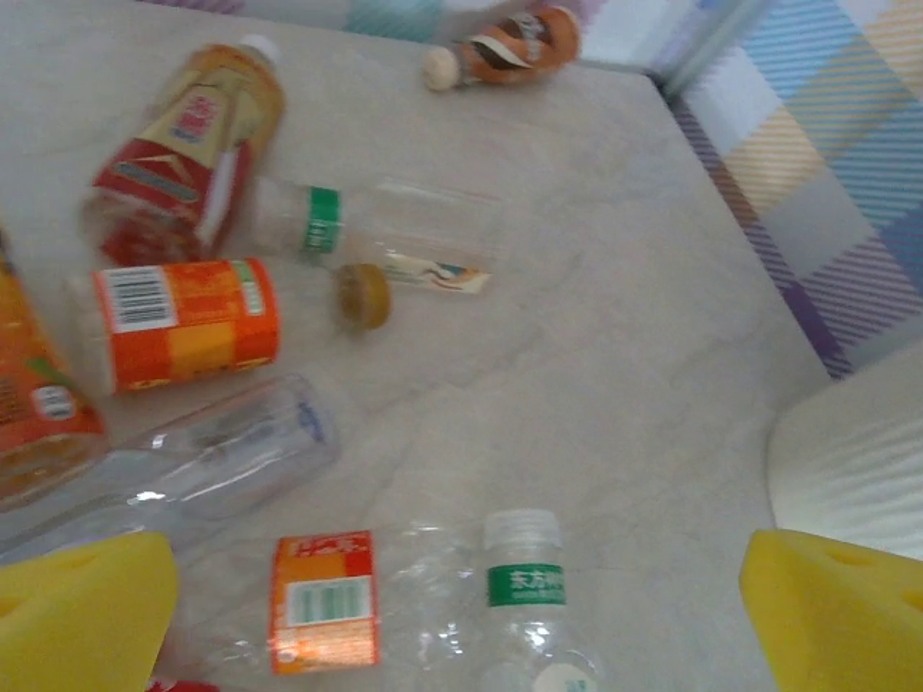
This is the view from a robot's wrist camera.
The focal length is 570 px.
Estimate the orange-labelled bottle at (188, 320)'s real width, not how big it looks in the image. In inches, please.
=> Somewhere near 2.2 in.
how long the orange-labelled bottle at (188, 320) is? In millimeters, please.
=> around 155 mm
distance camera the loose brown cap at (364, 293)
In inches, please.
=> 12.7 in, roughly.
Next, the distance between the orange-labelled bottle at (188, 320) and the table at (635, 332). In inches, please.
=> They're about 13.2 in apart.
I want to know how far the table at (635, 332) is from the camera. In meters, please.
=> 0.460 m or so.
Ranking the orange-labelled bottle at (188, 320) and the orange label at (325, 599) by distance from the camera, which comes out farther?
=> The orange-labelled bottle, I'd say.
